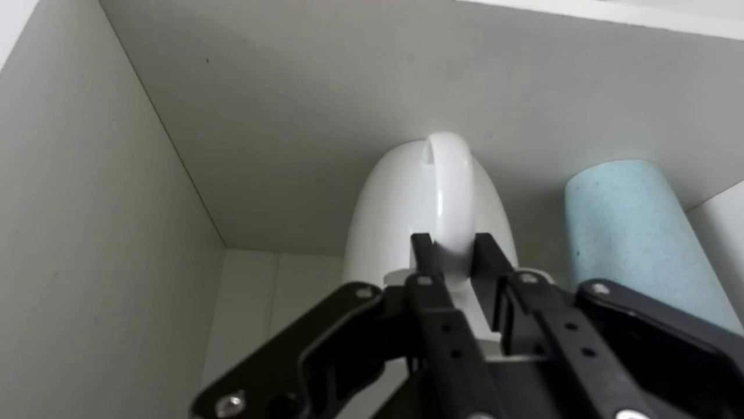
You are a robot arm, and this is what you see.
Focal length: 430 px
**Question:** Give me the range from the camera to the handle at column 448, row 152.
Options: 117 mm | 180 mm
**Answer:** 180 mm

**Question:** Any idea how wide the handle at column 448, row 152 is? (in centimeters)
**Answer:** 1.5 cm.

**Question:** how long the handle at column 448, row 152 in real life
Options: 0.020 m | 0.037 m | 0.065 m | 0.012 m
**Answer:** 0.065 m

